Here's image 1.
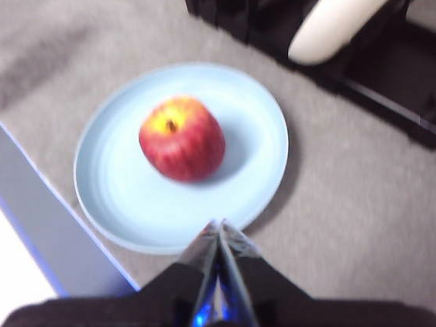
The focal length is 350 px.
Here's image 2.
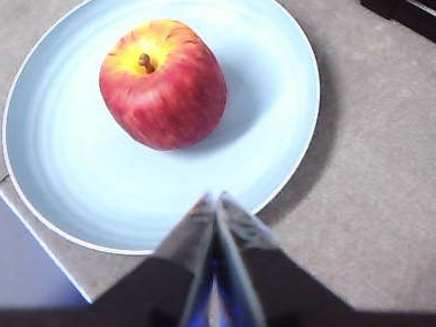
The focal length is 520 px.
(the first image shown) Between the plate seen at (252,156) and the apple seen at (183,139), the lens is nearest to the apple.
